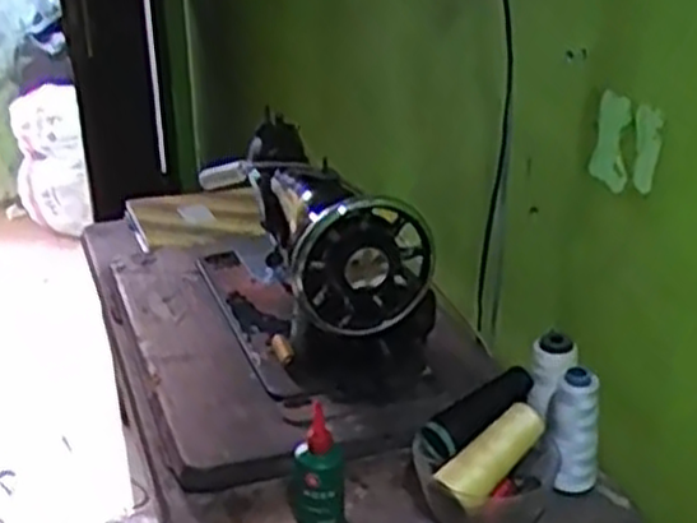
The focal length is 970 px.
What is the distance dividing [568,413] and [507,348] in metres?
0.25

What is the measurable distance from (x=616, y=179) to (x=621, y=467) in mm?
265

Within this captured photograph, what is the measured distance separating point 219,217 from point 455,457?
2.494 feet

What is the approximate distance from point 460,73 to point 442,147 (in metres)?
0.10

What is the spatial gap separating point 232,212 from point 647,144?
81.5 cm

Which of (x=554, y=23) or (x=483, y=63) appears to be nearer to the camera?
(x=554, y=23)

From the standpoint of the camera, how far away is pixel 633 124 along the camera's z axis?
34.36 inches

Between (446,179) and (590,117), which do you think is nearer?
(590,117)

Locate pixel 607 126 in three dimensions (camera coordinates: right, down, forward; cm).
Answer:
(23.9, -12.5, 91.4)

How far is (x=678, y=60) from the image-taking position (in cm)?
82.8

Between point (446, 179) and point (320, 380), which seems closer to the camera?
point (320, 380)

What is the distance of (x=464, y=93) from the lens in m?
1.26

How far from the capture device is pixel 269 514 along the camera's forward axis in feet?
2.84

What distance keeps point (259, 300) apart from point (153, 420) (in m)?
0.26

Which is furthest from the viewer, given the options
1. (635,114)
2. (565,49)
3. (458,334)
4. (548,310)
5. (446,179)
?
(446,179)

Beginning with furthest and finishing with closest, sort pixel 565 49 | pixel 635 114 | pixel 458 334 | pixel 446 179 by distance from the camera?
pixel 446 179 → pixel 458 334 → pixel 565 49 → pixel 635 114

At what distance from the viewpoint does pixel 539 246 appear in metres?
1.05

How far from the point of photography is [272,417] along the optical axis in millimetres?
980

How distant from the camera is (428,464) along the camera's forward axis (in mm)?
858

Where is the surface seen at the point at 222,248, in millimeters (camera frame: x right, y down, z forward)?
(-177, -19, 1363)

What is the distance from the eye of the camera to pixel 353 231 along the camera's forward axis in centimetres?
92.3

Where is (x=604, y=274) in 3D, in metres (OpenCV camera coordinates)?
(0.247, 0.013, 0.953)

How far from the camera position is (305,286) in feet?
3.06
